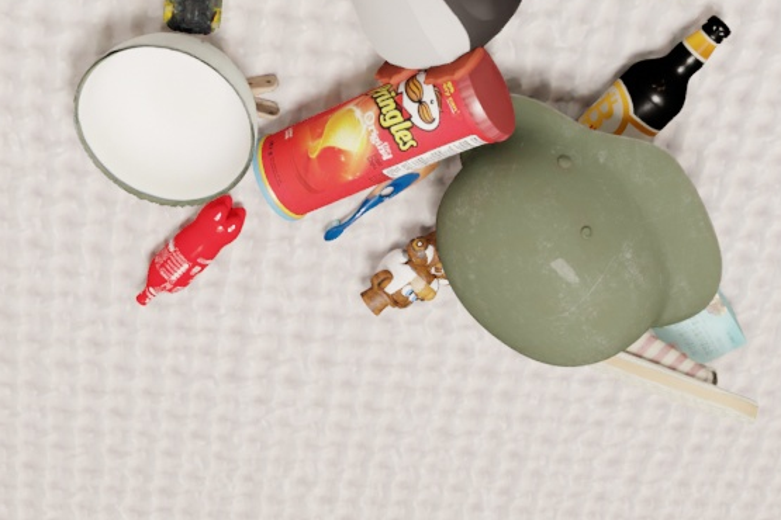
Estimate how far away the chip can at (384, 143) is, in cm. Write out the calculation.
Edges: (256, 173), (504, 79)
True size across the view ≈ 22.5 cm
Size in the image = √((504 - 256)² + (173 - 79)²) = 265 px
Focal length ≈ 1290 px
Distance = focal length × true size / size in the image = 1290 × 22.5 / 265 = 109.5 cm
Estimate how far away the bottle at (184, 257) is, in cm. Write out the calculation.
Edges: (137, 303), (238, 204)
True size across the view ≈ 13.1 cm
Size in the image = √((238 - 137)² + (303 - 204)²) = 141 px
Distance = focal length × true size / size in the image = 1290 × 13.1 / 141 = 119.9 cm
